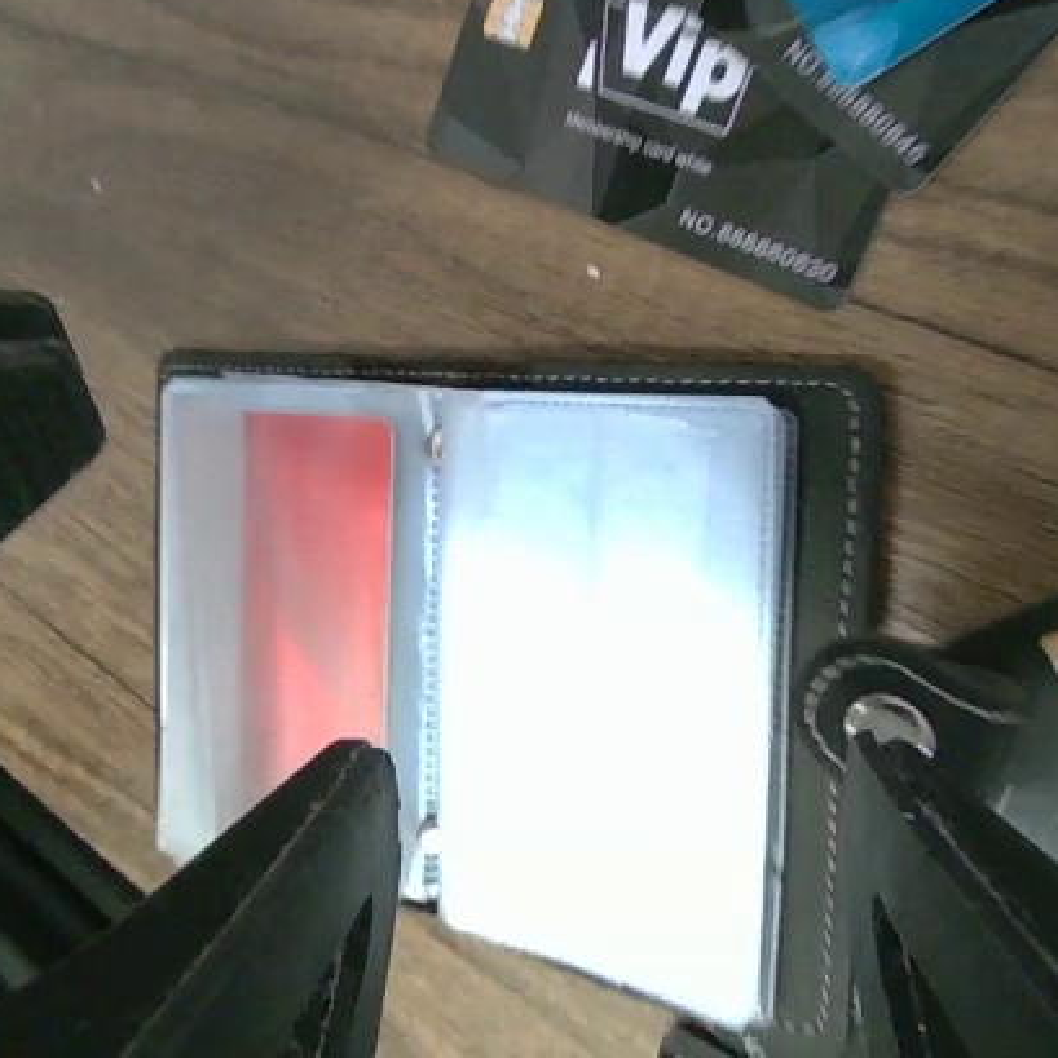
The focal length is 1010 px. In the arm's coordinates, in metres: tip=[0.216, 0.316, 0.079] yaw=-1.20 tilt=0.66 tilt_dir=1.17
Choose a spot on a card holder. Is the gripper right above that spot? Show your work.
Card holder: at (836, 497)
Going straight down, the gripper lands at: (818, 675)
Error right in the image ≈ 0.003 m
Error up in the image ≈ 0.026 m
Image right, in the arm's axes = (cos(yaw), sin(yaw)) = (cos(-1.20), sin(-1.20)) = (0.362, -0.932)
Image up, in the arm's axes = (-sin(yaw), cos(yaw)) = (0.932, 0.362)
Move = error right · image right + error up · image up = 0.003 · (0.362, -0.932) + 0.026 · (0.932, 0.362) = (0.025, 0.007) m
Target = tip + move = (0.216, 0.316) + (0.025, 0.007) = (0.241, 0.323) m
Length of the move = √(0.025² + 0.007²) = 0.026 m
Lined up (within 0.02 m)? 0.026 ≥ 0.02, so no
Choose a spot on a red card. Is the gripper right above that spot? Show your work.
Red card: at (311, 567)
Going straight down, the gripper lands at: (818, 675)
Error right in the image ≈ -0.098 m
Error up in the image ≈ 0.009 m
Image right, in the arm's axes = (cos(yaw), sin(yaw)) = (cos(-1.20), sin(-1.20)) = (0.362, -0.932)
Image up, in the arm's axes = (-sin(yaw), cos(yaw)) = (0.932, 0.362)
Move = error right · image right + error up · image up = -0.098 · (0.362, -0.932) + 0.009 · (0.932, 0.362) = (-0.027, 0.095) m
Target = tip + move = (0.216, 0.316) + (-0.027, 0.095) = (0.189, 0.411) m
Length of the move = √((-0.027)² + 0.095²) = 0.099 m
Lined up (within 0.02 m)? 0.099 ≥ 0.02, so no
